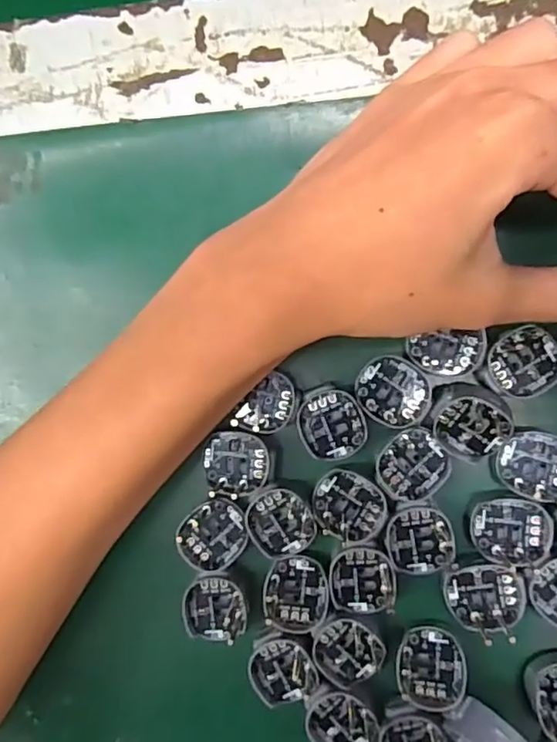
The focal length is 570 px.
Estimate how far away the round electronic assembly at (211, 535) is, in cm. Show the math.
Endpoints: (211, 498), (211, 572)
True size ~ 2.9 cm
Size in the image = 572 - 498 = 74 px
Depth = focal length * true size / size in the image = 570 * 2.9 / 74 = 22.3 cm
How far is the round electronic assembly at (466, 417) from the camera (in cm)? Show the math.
Endpoints: (430, 421), (513, 421)
True size ~ 3.0 cm
Size in the image = 513 - 430 = 83 px
Depth = focal length * true size / size in the image = 570 * 3.0 / 83 = 20.6 cm
